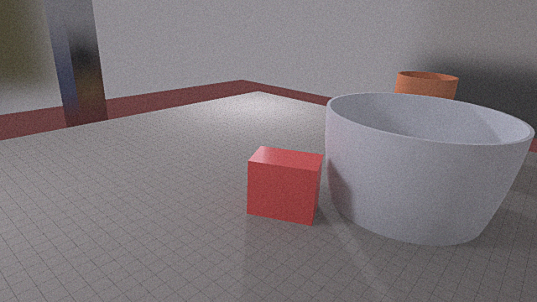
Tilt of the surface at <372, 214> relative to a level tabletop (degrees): 79 deg
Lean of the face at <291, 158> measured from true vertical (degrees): 90 deg
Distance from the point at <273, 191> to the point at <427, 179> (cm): 16.9 cm
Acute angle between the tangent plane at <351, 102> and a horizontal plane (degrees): 88 deg
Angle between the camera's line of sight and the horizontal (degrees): 22 deg
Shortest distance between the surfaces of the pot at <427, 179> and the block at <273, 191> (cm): 0.8 cm
